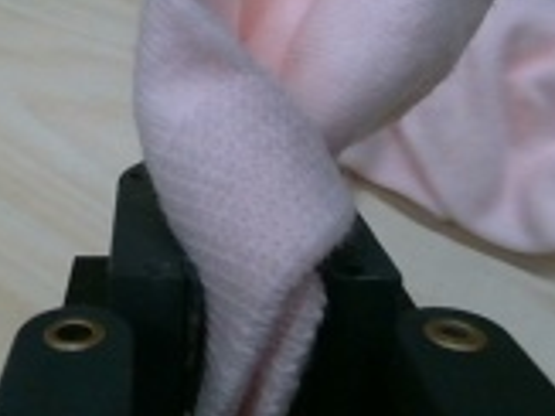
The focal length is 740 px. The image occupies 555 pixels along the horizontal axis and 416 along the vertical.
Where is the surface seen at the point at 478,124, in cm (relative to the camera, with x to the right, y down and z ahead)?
(5.6, -2.4, 22.3)

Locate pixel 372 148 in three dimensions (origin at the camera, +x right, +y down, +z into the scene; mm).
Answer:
(26, -17, 221)

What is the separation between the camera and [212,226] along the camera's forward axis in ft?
0.266

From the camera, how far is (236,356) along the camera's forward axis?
81mm

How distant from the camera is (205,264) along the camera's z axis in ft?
0.270

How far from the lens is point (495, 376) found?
72 millimetres

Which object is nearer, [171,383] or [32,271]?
[171,383]

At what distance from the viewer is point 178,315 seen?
3.16 inches

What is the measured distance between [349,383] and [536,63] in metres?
0.168

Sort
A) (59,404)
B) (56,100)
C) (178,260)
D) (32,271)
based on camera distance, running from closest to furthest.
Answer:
(59,404)
(178,260)
(32,271)
(56,100)

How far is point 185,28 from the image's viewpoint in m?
0.082

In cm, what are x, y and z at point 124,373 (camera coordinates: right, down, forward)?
(-1.4, 1.5, 6.8)

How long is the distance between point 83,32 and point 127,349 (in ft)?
0.628

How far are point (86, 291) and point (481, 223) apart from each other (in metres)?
0.145

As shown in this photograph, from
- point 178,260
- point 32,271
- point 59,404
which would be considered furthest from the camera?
point 32,271

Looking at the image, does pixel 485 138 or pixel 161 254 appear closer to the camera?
pixel 161 254

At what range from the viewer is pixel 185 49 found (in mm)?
82

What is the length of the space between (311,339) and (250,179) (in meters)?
0.019

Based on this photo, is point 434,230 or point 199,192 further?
point 434,230

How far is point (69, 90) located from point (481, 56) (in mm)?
125

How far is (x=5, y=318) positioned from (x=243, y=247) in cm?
14.0

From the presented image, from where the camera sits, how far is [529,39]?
224 mm

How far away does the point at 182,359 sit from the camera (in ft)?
0.270
